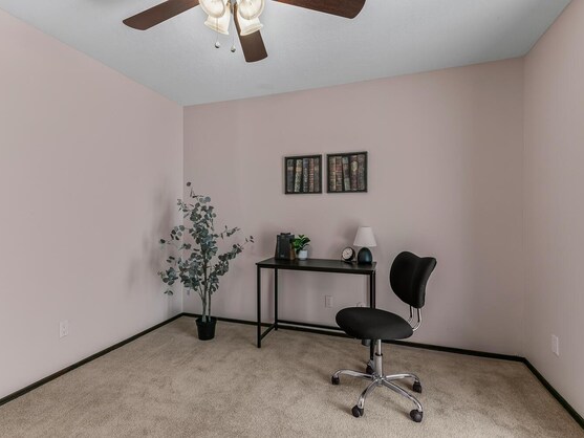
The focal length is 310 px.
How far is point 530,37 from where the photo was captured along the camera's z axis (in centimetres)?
239

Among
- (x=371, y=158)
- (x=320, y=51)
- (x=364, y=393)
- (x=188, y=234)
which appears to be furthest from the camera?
(x=188, y=234)

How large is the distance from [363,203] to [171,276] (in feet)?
6.62

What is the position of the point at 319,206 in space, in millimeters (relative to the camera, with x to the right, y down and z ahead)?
(275, -124, 3239)

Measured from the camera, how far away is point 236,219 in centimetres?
352

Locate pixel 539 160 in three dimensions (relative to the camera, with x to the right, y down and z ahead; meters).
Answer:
(1.85, -0.44, 2.44)

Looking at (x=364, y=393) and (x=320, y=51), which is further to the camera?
(x=320, y=51)

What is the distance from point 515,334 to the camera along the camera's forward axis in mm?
2724

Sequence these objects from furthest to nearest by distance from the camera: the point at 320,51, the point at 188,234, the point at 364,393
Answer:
the point at 188,234 > the point at 320,51 > the point at 364,393

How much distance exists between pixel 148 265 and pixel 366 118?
268cm

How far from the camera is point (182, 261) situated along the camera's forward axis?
3467 millimetres

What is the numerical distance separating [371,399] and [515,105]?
103 inches

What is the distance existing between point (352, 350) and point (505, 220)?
68.0 inches

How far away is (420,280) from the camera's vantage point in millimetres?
2105

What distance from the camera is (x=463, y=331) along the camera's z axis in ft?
9.32

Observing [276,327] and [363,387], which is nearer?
[363,387]

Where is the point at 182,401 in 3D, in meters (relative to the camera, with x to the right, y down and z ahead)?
(-0.72, 1.20, 2.01)

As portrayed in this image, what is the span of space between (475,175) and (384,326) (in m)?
1.65

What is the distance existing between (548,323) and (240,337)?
98.9 inches

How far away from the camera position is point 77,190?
96.3 inches

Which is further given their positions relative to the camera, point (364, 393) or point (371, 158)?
point (371, 158)

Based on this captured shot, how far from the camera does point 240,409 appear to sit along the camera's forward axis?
1.95 metres

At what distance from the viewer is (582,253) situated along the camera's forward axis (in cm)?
192
